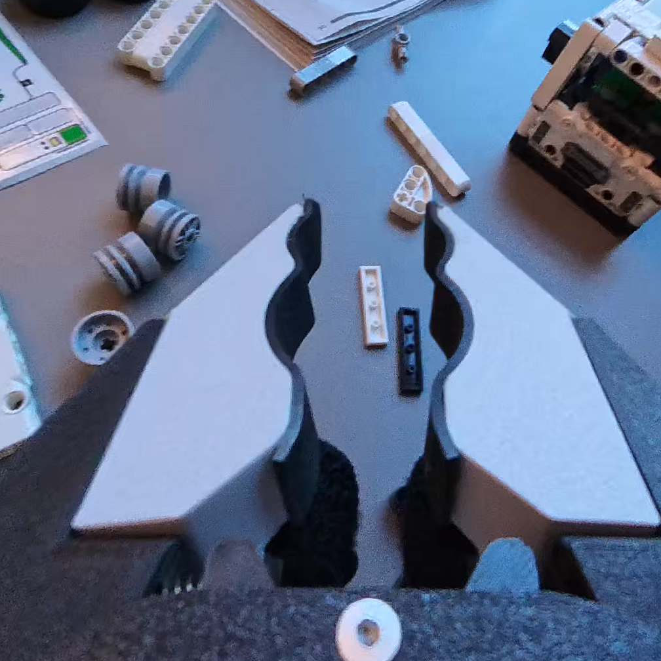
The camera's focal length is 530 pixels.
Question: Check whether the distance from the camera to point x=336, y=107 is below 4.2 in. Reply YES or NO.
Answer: NO

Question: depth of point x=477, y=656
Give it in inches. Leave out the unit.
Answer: 2.0

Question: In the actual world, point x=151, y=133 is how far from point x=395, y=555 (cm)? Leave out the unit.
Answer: 18.5

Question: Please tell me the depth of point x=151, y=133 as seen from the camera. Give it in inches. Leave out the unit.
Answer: 8.6

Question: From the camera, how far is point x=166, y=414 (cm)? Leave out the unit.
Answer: 8.1

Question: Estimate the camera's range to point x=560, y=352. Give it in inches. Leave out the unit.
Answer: 3.4

